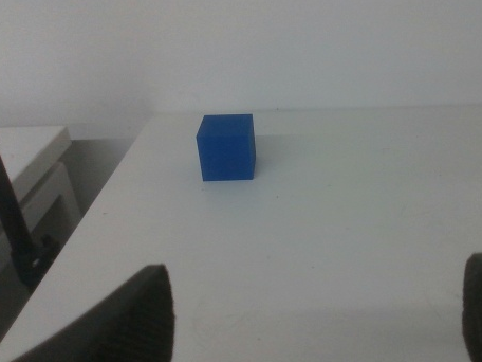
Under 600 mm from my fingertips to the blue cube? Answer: yes
